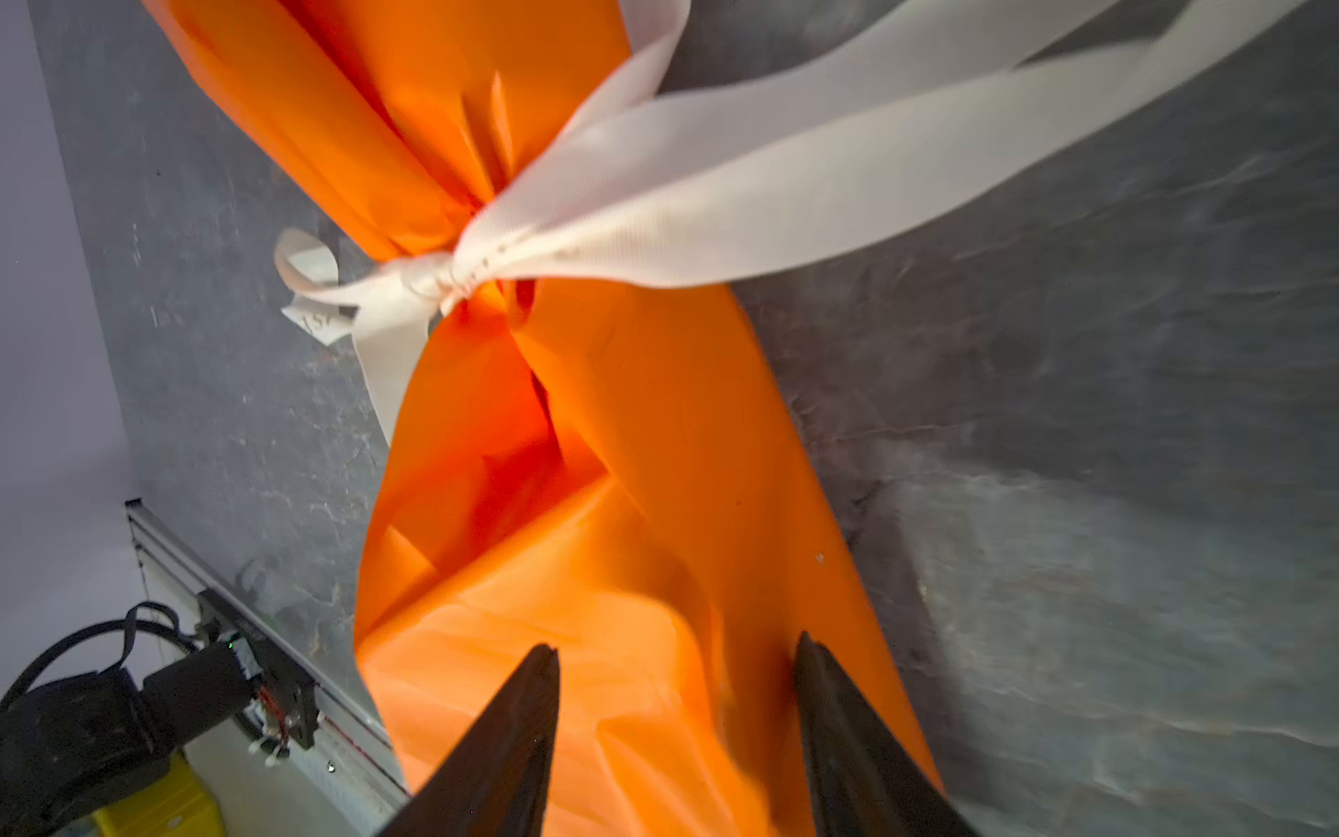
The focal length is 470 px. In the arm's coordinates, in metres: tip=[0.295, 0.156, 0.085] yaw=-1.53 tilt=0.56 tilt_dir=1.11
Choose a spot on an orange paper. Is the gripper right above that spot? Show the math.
Orange paper: pixel (602, 513)
Where the gripper would land: (671, 671)
Error right in the picture ≈ -0.018 m
Error up in the picture ≈ 0.028 m
Picture right, in the arm's axes = (cos(yaw), sin(yaw)) = (cos(-1.53), sin(-1.53)) = (0.041, -0.999)
Picture up, in the arm's axes = (-sin(yaw), cos(yaw)) = (0.999, 0.041)
Move = error right × picture right + error up × picture up = -0.018 × (0.041, -0.999) + 0.028 × (0.999, 0.041) = (0.027, 0.019) m
New position = tip + move = (0.295, 0.156) + (0.027, 0.019) = (0.322, 0.175) m
Distance to move = √(0.027² + 0.019²) = 0.033 m
Lined up (within 0.02 m)? 0.033 ≥ 0.02, so no
